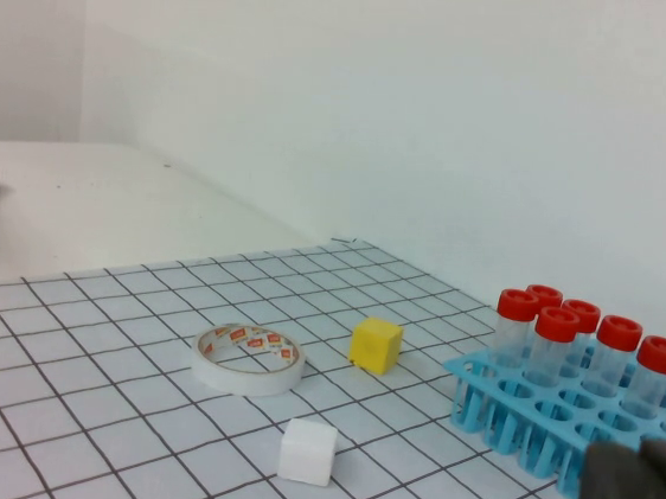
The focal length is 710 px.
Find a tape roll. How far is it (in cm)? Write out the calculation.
Location: (222, 349)
Edge pixels: (192, 356), (303, 364)
Size in the image = √((303 − 192)² + (364 − 356)²) = 111 px
Physical size ≈ 8.8 cm
Distance = focal length × physical size / size in the image = 710 × 8.8 / 111 = 56.3 cm
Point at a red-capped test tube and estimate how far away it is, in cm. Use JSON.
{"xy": [659, 356], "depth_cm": 49.4}
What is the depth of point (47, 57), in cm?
136.7
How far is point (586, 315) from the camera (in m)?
0.541
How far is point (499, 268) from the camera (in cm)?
81.5
